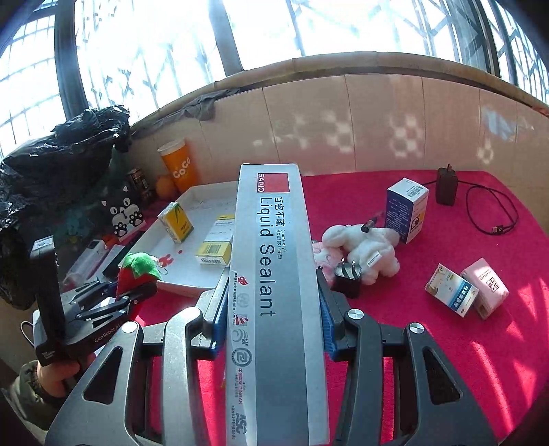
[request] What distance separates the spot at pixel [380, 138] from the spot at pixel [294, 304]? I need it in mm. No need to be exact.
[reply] The segment joining the spot at pixel [380, 138] and the spot at pixel [294, 304] has a length of 495 millimetres.
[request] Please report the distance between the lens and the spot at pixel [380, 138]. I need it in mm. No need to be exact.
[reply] The image puts the spot at pixel [380, 138] at a depth of 437 millimetres.
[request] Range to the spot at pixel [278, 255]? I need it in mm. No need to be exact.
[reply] From the viewpoint of this photo, the spot at pixel [278, 255] is 108 millimetres away.
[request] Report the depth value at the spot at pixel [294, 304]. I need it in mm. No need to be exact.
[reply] From the viewpoint of this photo, the spot at pixel [294, 304] is 90 millimetres away.
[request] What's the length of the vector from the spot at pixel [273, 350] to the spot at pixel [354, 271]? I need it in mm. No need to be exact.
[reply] The distance of the spot at pixel [273, 350] from the spot at pixel [354, 271] is about 174 millimetres.
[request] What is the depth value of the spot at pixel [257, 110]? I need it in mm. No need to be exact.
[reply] The estimated depth of the spot at pixel [257, 110] from the camera is 472 millimetres.
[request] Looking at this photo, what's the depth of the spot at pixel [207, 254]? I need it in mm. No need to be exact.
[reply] The distance from the camera to the spot at pixel [207, 254] is 336 millimetres.
